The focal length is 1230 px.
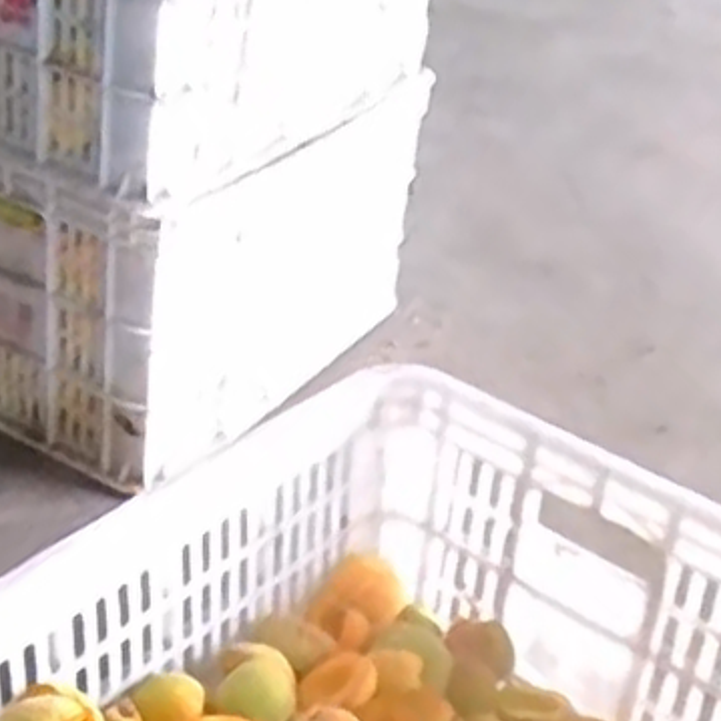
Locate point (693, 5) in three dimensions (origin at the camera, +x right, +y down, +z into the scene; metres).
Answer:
(0.619, -0.662, 2.330)

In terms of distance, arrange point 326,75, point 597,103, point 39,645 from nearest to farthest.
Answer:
point 39,645 → point 326,75 → point 597,103

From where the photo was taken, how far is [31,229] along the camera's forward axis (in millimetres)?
1018

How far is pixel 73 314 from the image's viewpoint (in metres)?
1.036

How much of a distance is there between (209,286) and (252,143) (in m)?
0.129

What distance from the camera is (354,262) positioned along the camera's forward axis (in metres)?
1.275

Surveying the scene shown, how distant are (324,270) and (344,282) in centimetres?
4.4

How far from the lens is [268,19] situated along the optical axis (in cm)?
97.3

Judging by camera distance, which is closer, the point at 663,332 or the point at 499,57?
the point at 663,332

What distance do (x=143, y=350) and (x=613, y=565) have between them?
458mm

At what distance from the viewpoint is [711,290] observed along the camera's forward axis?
5.034 feet

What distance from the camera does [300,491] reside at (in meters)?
0.763

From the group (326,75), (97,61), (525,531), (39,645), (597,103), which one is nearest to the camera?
(39,645)

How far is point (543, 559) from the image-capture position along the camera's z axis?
0.770 metres

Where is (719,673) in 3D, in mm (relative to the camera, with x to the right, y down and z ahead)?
(202, 176, 708)

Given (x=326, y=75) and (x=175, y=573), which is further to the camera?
(x=326, y=75)

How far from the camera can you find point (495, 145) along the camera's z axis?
1694 millimetres

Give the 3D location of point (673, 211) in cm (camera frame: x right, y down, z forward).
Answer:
(42.6, -20.3, 170.5)

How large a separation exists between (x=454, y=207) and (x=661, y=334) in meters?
0.301

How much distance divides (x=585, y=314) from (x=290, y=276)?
373 millimetres

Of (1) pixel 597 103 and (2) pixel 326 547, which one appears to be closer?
(2) pixel 326 547

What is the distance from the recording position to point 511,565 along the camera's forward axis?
2.590 ft

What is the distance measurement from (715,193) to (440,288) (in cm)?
58.4
